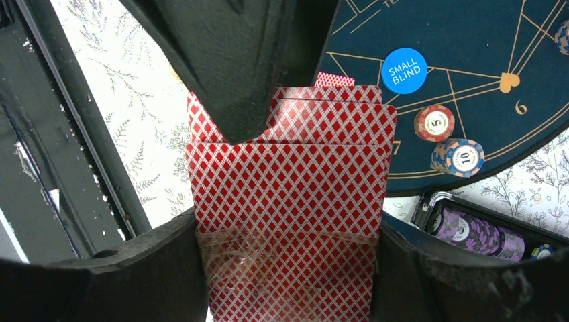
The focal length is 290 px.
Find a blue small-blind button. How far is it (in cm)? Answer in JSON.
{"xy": [404, 70], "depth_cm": 32.1}
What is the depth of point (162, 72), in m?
0.330
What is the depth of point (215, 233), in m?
0.103
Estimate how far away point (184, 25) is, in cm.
7.0
